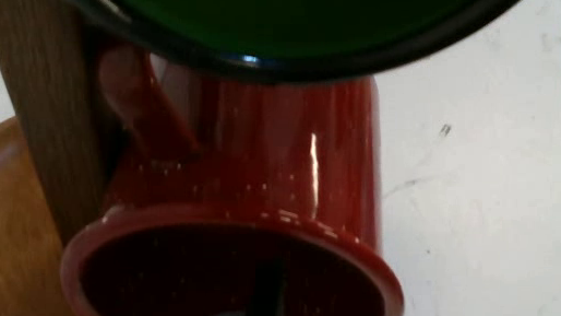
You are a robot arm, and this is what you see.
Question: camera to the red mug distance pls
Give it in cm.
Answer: 17.1 cm

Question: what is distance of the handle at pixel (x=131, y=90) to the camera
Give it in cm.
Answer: 16.3 cm

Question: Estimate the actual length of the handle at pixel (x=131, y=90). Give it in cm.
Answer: 3.4 cm

